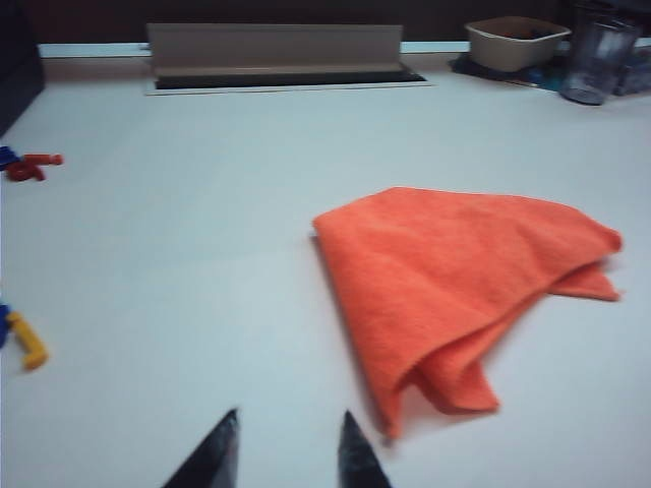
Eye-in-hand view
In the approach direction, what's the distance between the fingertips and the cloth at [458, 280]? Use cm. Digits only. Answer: 17.8
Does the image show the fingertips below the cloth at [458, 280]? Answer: yes
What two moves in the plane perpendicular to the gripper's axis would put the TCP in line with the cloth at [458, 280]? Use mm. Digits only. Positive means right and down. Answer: (85, 80)
